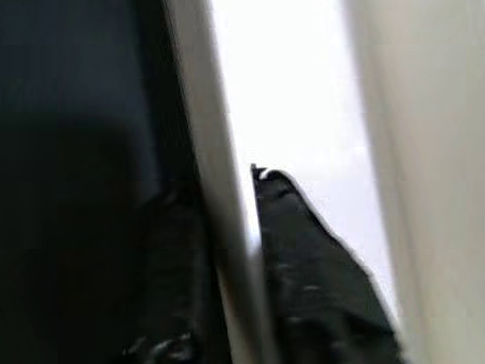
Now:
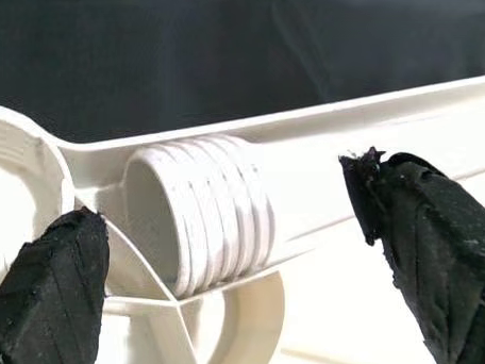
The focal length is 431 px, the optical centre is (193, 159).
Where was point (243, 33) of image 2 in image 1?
out of view
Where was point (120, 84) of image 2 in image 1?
out of view
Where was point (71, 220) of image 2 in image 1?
on the gripper
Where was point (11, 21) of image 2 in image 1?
out of view
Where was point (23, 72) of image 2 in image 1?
out of view
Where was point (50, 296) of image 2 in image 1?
on the gripper
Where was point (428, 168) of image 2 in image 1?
on the gripper
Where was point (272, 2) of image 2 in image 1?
out of view
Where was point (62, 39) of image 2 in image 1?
out of view
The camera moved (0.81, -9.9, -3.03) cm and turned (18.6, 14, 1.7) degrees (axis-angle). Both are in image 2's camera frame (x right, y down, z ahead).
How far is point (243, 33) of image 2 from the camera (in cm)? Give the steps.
Same point in image 1: out of view, so can't triangulate
Depth ≈ 22.3 cm
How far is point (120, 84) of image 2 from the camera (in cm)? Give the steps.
Same point in image 1: out of view, so can't triangulate
Depth ≈ 18.0 cm
